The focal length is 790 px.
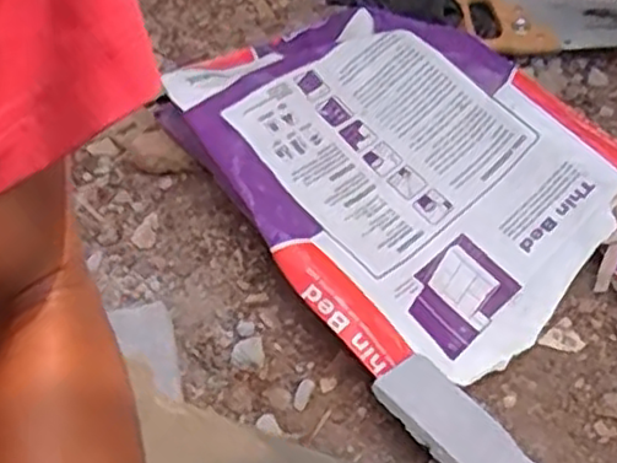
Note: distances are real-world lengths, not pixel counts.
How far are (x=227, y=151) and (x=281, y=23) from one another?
31.1 cm

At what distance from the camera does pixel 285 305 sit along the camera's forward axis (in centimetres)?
89.1

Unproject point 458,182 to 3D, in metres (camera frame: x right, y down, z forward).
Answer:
(0.177, -0.058, 0.929)

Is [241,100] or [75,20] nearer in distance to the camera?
[75,20]

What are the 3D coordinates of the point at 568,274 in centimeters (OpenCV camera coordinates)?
(29.2, 4.8, 86.9)

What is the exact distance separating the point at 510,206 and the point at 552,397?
0.226 m

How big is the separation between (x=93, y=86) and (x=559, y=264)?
70.0 cm

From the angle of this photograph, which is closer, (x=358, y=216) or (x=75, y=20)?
(x=75, y=20)

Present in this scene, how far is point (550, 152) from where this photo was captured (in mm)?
921

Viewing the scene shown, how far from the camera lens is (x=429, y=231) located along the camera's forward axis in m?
0.901

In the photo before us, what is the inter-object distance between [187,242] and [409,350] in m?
0.298

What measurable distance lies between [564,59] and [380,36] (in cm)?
27.4

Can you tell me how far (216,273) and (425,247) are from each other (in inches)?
9.41

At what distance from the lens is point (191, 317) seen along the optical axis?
35.02 inches

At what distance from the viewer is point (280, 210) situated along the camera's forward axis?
2.858 feet

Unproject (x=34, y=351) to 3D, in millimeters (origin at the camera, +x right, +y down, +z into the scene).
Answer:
(-109, 49, 331)

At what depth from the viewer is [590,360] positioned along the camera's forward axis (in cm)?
84.1

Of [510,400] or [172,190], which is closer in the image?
[510,400]

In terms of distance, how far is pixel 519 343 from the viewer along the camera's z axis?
0.827m

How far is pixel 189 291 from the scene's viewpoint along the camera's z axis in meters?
0.908

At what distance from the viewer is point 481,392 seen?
2.695 ft

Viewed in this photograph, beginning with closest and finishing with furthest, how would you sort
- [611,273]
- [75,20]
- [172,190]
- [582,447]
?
[75,20], [582,447], [611,273], [172,190]

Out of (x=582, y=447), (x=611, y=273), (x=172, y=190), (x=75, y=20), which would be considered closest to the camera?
(x=75, y=20)
